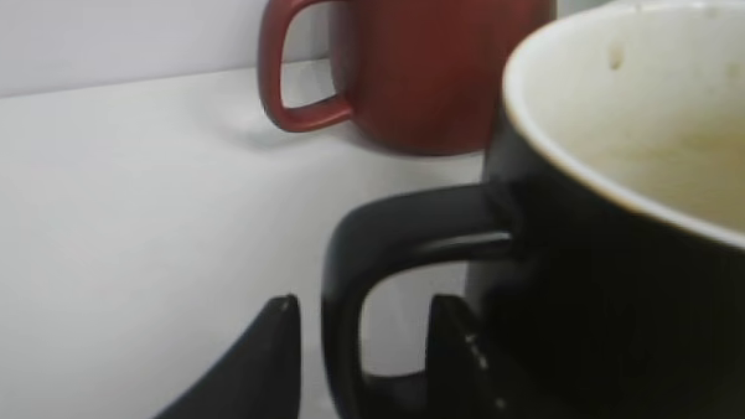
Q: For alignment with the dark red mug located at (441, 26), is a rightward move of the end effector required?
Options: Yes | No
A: Yes
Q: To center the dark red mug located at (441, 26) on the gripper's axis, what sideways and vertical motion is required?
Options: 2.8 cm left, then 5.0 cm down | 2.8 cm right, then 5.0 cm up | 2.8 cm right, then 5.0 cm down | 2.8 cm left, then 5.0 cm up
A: 2.8 cm right, then 5.0 cm up
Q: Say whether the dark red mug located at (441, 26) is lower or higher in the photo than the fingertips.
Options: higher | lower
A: higher
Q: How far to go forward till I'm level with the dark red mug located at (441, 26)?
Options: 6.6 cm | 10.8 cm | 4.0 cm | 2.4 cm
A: 10.8 cm
